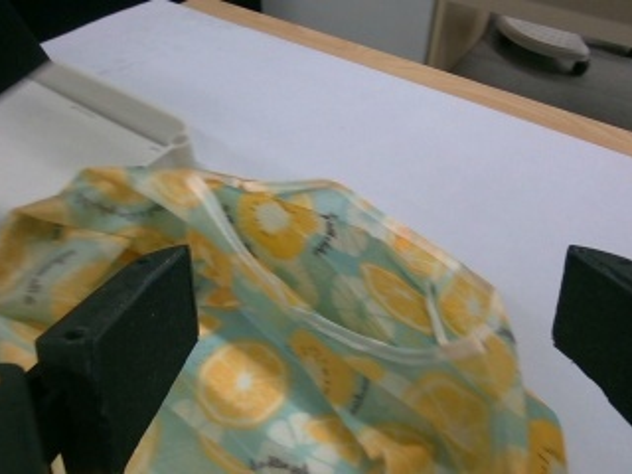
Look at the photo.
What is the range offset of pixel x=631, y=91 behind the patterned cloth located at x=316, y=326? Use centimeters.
approximately 131.7 cm
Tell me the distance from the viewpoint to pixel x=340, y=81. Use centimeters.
approximately 46.0 cm
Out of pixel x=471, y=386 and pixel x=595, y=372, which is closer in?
pixel x=595, y=372
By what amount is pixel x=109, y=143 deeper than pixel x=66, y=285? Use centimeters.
approximately 16.6 cm
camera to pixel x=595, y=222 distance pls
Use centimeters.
approximately 31.9 cm
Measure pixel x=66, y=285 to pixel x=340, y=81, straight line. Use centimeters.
approximately 33.9 cm
